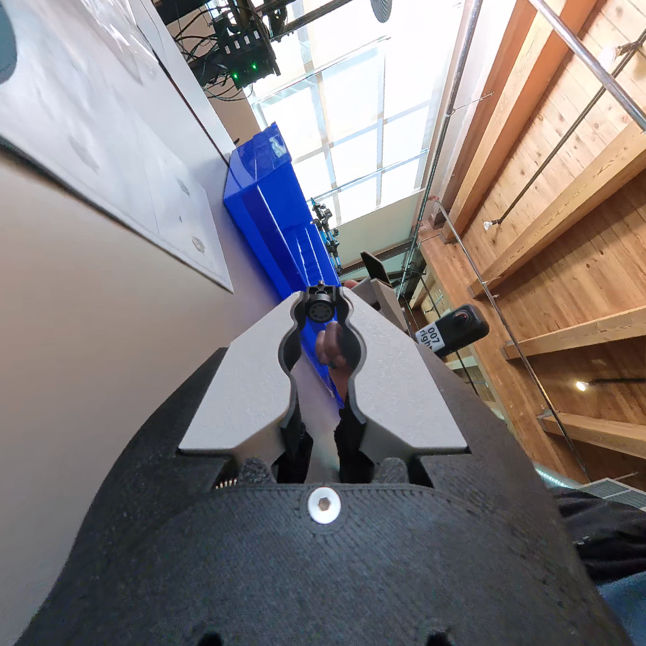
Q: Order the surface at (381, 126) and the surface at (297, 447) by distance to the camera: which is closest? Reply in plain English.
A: The closer one is the surface at (297, 447).
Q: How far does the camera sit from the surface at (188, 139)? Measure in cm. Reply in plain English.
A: I'd estimate 31cm.
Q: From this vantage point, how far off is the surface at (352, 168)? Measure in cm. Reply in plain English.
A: 369cm, roughly.
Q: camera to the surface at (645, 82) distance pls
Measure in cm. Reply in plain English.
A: Around 195cm.
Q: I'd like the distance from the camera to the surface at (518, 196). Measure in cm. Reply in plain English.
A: Looks like 341cm.
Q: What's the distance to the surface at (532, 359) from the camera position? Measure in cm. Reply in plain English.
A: That's 442cm.
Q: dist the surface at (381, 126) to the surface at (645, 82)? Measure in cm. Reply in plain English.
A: Looks like 216cm.
